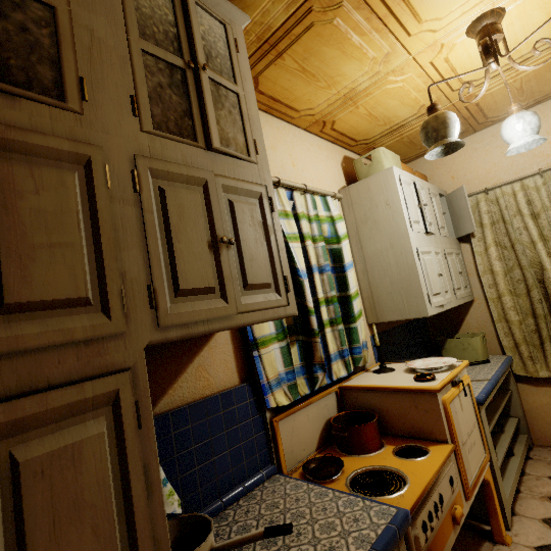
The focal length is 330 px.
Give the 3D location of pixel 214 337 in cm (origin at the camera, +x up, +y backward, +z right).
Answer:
(-29, -155, -29)

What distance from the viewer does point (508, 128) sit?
2.03m

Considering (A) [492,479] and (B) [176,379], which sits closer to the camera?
(B) [176,379]

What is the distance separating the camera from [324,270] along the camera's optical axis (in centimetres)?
221

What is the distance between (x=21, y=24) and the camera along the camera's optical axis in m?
0.74

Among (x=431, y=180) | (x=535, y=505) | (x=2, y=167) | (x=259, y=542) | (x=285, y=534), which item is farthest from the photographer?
(x=431, y=180)

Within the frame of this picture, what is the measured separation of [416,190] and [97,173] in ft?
8.99

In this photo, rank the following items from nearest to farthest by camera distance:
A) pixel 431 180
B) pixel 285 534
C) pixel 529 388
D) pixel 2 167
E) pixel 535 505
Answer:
1. pixel 2 167
2. pixel 285 534
3. pixel 535 505
4. pixel 529 388
5. pixel 431 180

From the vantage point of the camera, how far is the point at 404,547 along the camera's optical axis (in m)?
1.16

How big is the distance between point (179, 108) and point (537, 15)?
2161 millimetres

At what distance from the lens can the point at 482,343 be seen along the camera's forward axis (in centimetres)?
302

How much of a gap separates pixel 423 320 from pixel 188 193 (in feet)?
10.4

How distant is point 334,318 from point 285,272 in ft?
3.44

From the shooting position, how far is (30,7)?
77 cm

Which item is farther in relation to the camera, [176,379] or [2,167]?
[176,379]

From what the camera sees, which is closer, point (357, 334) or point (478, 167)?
point (357, 334)

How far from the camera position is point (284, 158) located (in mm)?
2286

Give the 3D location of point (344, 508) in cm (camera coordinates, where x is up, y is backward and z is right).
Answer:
(-87, -123, 25)

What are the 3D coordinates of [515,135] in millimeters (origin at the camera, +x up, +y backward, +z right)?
(837, -2016, 1428)

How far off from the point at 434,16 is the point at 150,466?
2.33 meters

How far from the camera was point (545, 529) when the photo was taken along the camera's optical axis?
80.8 inches

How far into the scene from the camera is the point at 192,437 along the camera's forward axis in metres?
1.33

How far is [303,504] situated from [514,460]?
2.22 metres
